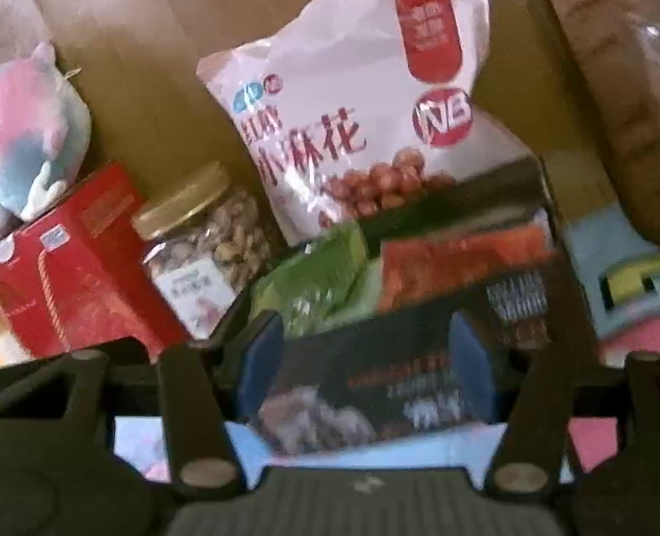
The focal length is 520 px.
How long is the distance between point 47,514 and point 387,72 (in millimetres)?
340

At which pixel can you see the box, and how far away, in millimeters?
[378, 380], 252 millimeters

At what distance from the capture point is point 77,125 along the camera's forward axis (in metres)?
0.44

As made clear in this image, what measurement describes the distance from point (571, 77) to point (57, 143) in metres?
0.43

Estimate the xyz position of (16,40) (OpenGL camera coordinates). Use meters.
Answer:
(-0.340, 0.227, -0.452)

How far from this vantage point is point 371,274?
11.33 inches

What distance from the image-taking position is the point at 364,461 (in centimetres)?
27.2

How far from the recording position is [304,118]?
14.26 inches

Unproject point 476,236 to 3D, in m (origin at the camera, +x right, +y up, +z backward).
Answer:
(0.079, 0.016, -0.276)

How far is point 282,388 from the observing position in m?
0.27

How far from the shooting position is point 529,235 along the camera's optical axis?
0.25 m

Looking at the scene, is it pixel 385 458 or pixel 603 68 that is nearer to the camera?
pixel 385 458

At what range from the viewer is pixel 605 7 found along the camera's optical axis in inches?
11.92

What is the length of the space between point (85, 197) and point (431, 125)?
289 millimetres

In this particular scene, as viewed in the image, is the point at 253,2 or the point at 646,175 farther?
the point at 253,2

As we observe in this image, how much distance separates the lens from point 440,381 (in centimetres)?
24.2

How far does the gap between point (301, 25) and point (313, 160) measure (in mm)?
104

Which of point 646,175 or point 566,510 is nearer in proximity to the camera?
point 566,510
